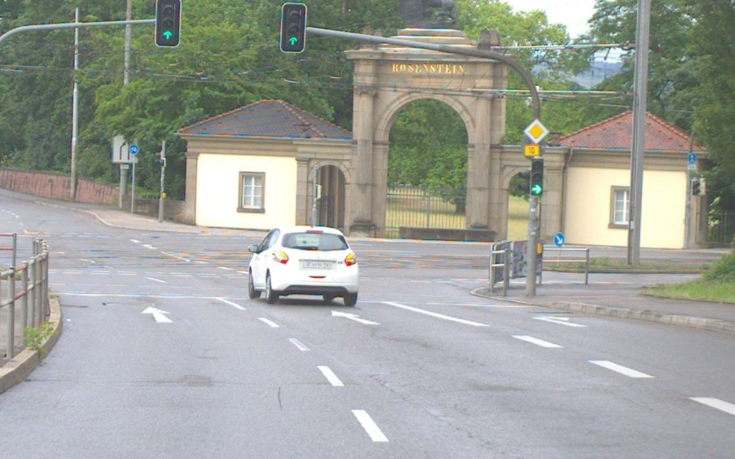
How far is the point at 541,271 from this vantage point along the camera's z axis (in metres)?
59.3

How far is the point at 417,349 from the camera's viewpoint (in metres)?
30.3

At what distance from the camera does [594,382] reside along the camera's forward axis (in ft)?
81.2

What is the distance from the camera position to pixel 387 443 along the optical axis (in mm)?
17530

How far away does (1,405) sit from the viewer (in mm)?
20419

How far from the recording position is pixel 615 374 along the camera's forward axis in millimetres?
26187

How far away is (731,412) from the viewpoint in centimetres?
2066

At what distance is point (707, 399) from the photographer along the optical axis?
22650 millimetres
